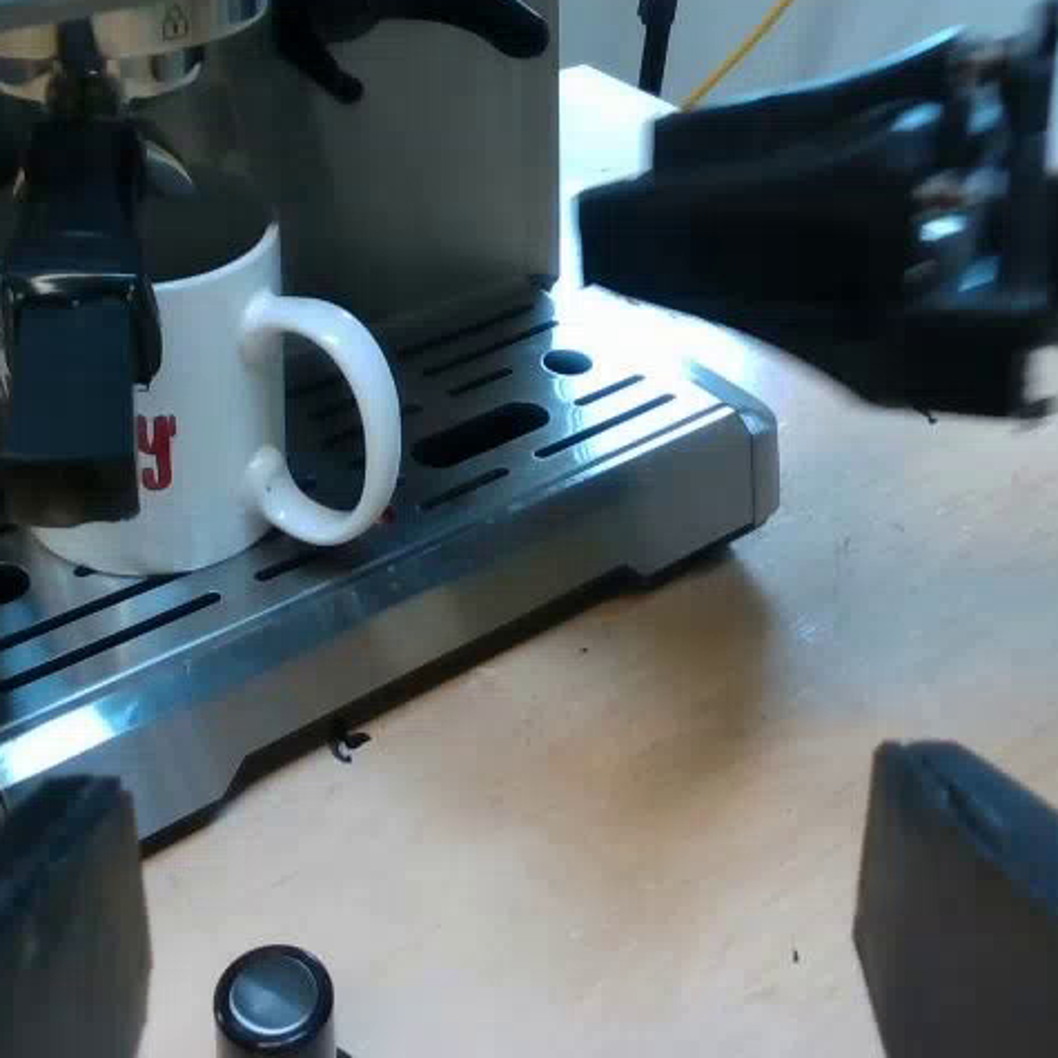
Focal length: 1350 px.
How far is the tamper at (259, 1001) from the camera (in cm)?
27.5
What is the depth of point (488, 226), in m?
0.514
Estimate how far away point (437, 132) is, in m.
0.472
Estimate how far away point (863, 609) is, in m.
0.487
